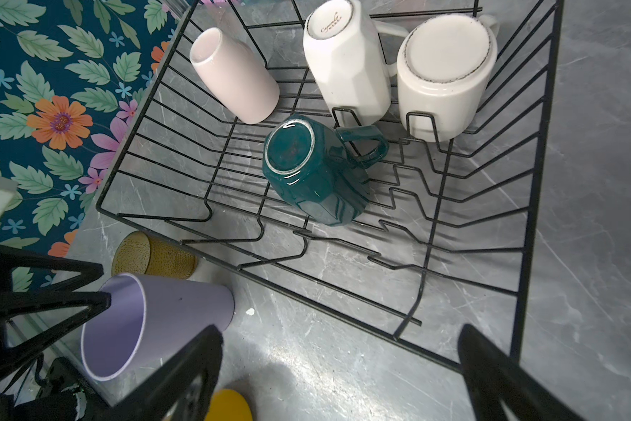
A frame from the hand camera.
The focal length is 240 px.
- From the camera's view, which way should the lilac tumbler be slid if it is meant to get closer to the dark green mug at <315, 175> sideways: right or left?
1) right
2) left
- 1)
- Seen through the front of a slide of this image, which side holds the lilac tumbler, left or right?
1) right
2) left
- 2)
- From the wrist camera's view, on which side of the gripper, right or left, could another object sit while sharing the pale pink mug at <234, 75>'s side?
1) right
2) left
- 2)
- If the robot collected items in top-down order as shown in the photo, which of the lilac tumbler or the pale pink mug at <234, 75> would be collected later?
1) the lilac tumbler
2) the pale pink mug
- 1)
